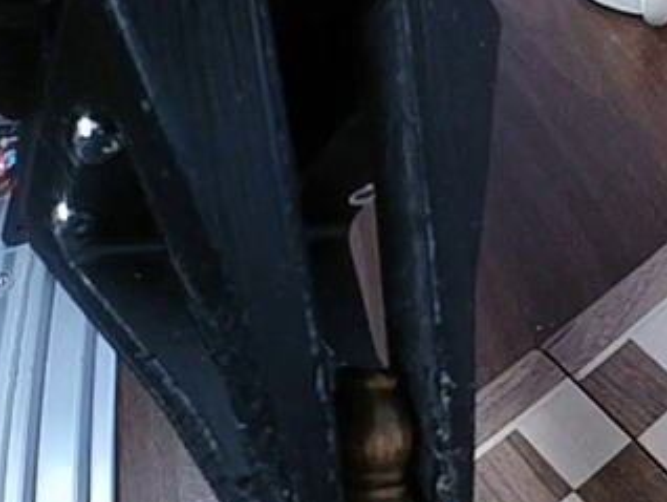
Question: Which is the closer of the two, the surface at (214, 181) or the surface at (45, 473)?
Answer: the surface at (214, 181)

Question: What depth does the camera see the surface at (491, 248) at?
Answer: Depth: 32.1 centimetres.

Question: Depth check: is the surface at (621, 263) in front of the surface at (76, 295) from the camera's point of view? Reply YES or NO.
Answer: NO.

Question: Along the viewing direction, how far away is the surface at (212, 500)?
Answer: Approximately 27.0 centimetres.

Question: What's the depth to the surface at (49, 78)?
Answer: 9.0 centimetres, roughly.

